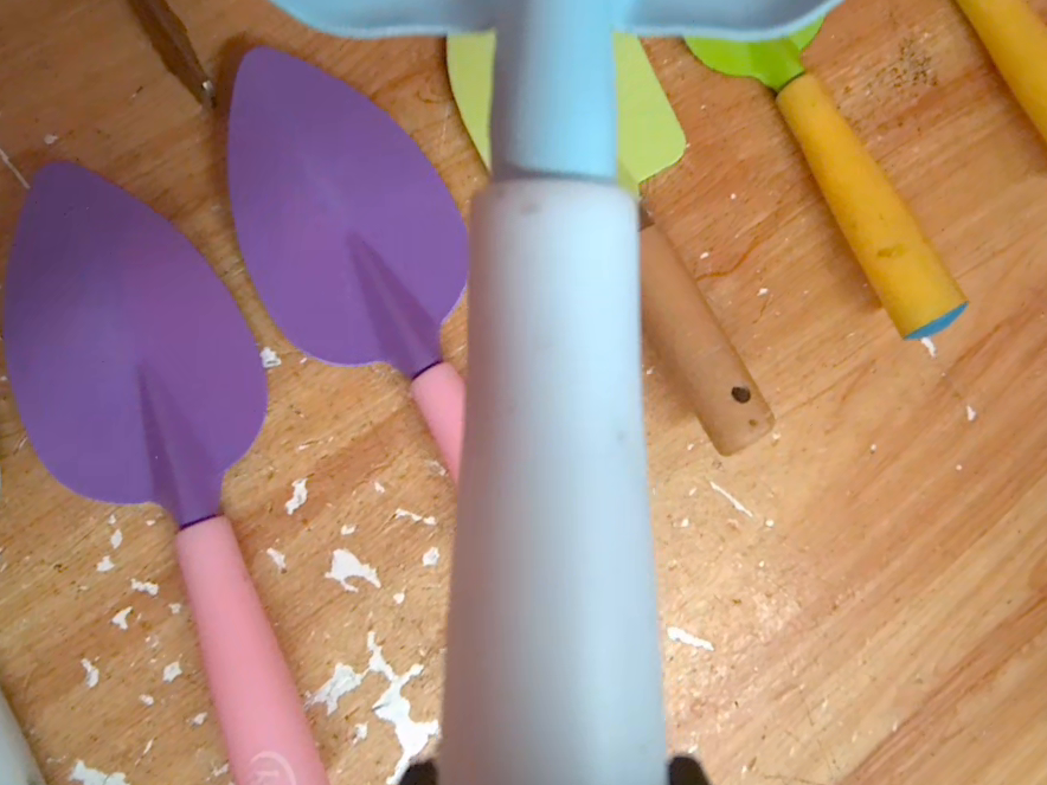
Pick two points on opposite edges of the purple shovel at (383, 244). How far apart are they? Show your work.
Actual span ≈ 7.2 cm
Opposite edges: (274, 318), (453, 199)
Span in pixels = √((453 - 274)² + (318 - 199)²) = 215 px
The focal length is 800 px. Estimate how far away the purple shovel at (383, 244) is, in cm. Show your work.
Depth = focal length · actual span / span in pixels = 800 · 7.2 / 215 = 26.8 cm
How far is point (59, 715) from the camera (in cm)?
25.4
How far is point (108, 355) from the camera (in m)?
0.255
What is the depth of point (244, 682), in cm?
24.3
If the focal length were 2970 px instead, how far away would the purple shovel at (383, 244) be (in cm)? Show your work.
Depth = focal length · actual span / span in pixels = 2970 · 7.2 / 215 = 99.5 cm
